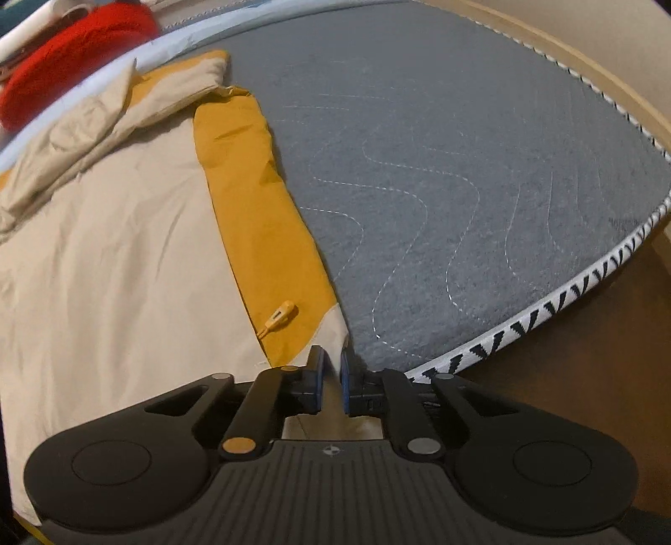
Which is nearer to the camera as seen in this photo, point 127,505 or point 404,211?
point 127,505

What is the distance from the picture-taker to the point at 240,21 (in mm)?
577

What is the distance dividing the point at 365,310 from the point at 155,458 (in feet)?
0.476

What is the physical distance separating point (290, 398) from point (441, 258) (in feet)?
0.454

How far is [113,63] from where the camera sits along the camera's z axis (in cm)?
56.9

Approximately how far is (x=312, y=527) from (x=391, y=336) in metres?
0.138

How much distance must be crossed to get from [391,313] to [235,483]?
0.142 m

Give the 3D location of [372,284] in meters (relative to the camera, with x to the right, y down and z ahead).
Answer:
(0.023, 0.002, 0.188)

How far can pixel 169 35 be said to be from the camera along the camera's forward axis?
1.960 feet

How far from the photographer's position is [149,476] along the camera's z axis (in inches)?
1.62

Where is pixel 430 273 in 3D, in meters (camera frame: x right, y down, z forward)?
(0.059, -0.004, 0.187)

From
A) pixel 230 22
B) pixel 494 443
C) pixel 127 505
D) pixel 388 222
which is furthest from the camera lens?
pixel 230 22

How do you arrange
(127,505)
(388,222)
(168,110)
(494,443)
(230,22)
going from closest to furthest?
1. (127,505)
2. (494,443)
3. (388,222)
4. (168,110)
5. (230,22)

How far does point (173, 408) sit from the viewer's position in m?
0.073

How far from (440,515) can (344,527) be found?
15 millimetres

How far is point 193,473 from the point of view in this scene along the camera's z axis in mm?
45

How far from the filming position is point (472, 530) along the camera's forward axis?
0.107 ft

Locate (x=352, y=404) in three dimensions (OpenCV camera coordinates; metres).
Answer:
(0.006, 0.038, 0.091)

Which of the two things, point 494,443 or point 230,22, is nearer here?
point 494,443

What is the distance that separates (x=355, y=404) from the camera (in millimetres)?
91

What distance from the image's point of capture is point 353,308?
7.17 inches

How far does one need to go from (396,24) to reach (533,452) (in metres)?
0.637
